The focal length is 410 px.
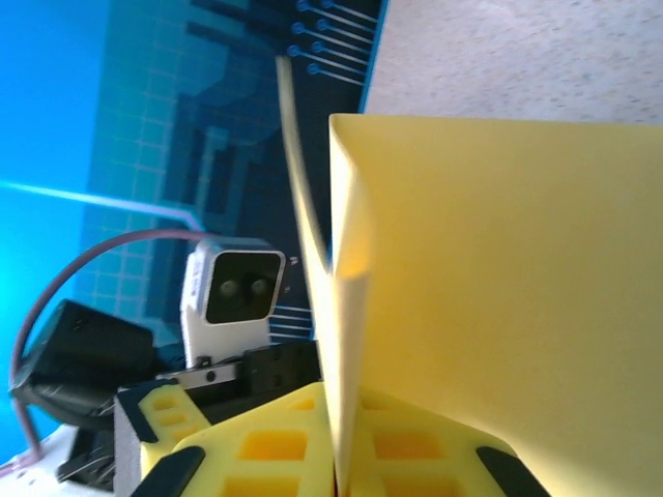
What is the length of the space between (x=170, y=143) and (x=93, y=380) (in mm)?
506

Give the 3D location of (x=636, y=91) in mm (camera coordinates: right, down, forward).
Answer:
(189, -100, 250)

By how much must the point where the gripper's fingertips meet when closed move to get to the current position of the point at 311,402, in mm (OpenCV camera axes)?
(-6, -5, -13)

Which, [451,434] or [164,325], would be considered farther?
[164,325]

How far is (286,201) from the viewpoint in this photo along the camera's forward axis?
0.726 m

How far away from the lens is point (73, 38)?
583 mm

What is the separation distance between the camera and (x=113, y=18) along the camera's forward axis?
1.957ft

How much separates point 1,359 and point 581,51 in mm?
784

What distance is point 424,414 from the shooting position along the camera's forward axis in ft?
0.239

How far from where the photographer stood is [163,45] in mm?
623

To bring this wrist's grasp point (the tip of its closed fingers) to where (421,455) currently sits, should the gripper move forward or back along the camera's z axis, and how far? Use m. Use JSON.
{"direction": "back", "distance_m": 0.025}

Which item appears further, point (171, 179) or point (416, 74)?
point (171, 179)

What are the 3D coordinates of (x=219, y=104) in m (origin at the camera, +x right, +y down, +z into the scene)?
(-0.187, -0.244, 0.664)

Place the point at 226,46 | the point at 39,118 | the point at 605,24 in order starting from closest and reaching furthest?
the point at 605,24 → the point at 39,118 → the point at 226,46

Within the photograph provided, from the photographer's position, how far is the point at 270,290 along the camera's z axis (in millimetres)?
231

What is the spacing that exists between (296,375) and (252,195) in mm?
512

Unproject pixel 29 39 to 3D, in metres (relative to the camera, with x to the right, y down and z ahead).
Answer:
(-0.425, -0.298, 0.563)

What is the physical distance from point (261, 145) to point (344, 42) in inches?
9.02

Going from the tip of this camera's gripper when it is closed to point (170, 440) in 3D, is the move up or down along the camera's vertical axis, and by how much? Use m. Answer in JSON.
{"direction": "down", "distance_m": 0.033}

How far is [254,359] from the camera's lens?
0.734 ft

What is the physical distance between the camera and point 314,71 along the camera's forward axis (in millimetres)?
696

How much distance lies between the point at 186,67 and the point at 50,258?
361 mm

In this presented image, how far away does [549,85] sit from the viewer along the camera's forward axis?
31.5cm

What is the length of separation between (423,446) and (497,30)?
0.426m

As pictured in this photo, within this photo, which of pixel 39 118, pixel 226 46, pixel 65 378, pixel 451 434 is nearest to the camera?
pixel 451 434

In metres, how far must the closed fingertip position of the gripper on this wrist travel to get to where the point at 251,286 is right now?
0.137

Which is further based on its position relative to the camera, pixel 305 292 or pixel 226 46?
pixel 305 292
